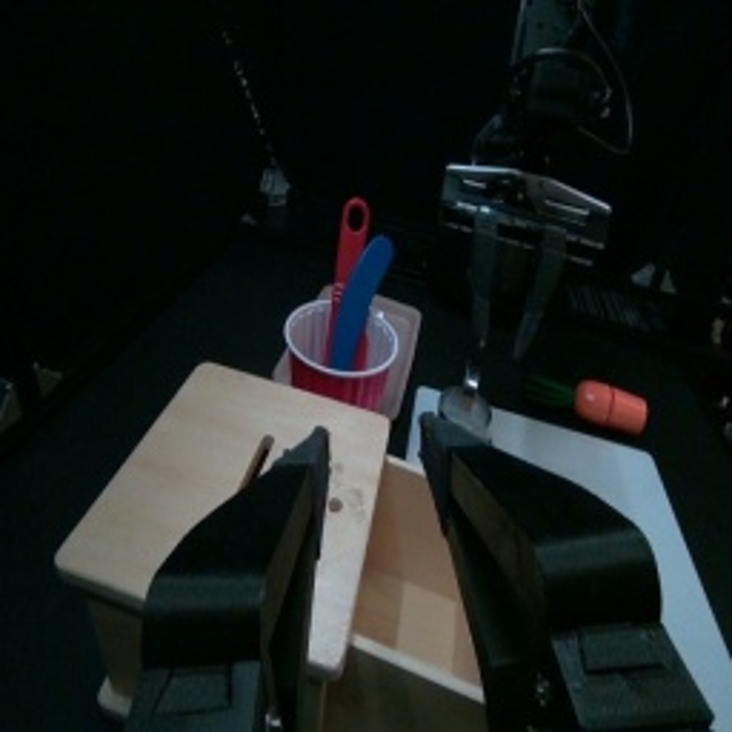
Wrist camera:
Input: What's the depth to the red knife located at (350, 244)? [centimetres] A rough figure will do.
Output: Approximately 44 centimetres.
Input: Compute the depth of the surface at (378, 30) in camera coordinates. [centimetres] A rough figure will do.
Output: Approximately 85 centimetres.
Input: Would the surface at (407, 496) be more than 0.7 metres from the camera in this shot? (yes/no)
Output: No.
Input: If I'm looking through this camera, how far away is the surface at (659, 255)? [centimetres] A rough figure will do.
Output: Approximately 87 centimetres.
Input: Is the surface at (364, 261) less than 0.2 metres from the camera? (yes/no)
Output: No.
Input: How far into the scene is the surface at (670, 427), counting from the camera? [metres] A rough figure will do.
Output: Approximately 0.60 metres.
